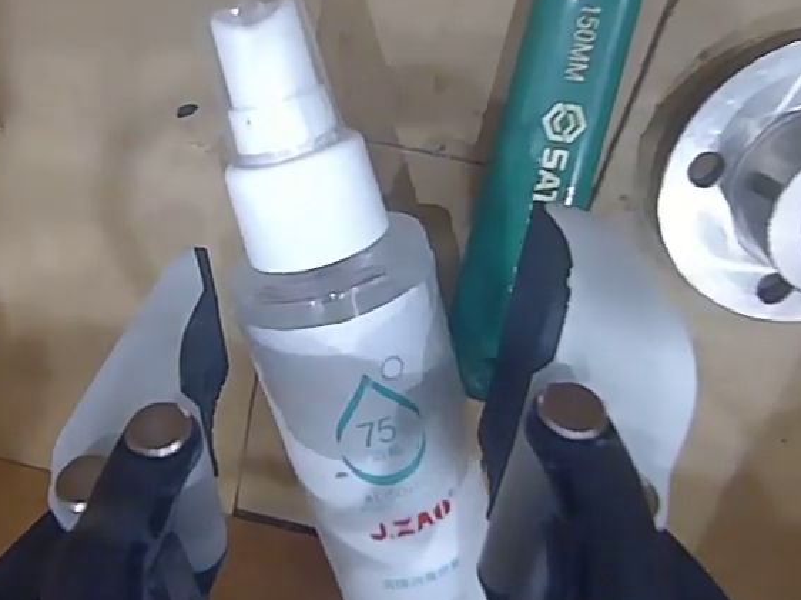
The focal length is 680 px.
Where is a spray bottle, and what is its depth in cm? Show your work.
Location: (335, 297)
Edge pixels: (251, 351), (438, 289)
Span in the image = √((438 − 251)² + (351 − 289)²) = 197 px
True span ≈ 3.3 cm
Distance from the camera = focal length × true span ÷ span in the image = 680 × 3.3 ÷ 197 = 11.4 cm
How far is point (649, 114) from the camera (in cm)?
13.2
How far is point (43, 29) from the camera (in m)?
0.13
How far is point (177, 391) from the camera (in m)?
0.09
